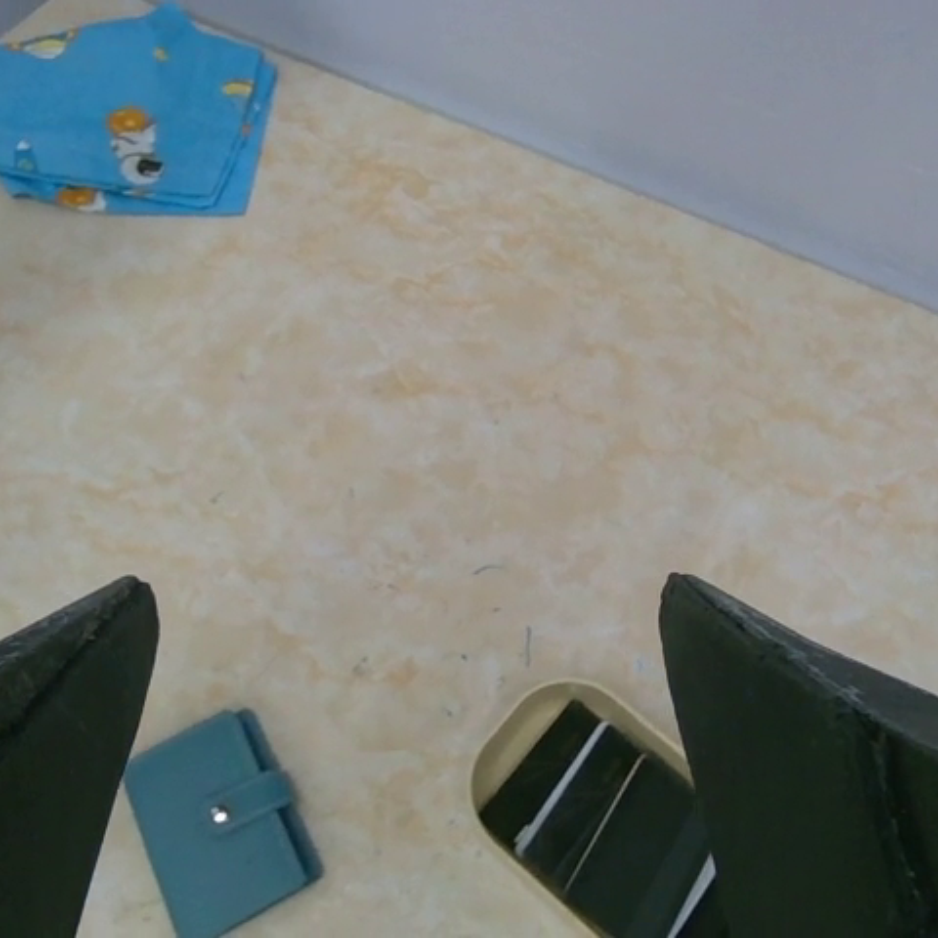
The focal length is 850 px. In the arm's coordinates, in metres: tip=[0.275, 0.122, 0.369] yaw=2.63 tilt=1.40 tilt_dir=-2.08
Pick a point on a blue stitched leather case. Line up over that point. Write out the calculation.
Blue stitched leather case: at (208, 786)
Spot straight below the gripper: (436, 845)
Error right in the image ≈ -0.124 m
Error up in the image ≈ 0.028 m
Image right, in the arm's axes = (cos(yaw), sin(yaw)) = (cos(2.63), sin(2.63)) = (-0.872, 0.490)
Image up, in the arm's axes = (-sin(yaw), cos(yaw)) = (-0.490, -0.872)
Move = error right × image right + error up × image up = -0.124 × (-0.872, 0.490) + 0.028 × (-0.490, -0.872) = (0.094, -0.085) m
New position = tip + move = (0.275, 0.122) + (0.094, -0.085) = (0.369, 0.037) m
Distance to move = √(0.094² + (-0.085)²) = 0.127 m
Lined up before the move (within 0.02 m)? 0.127 ≥ 0.02, so no
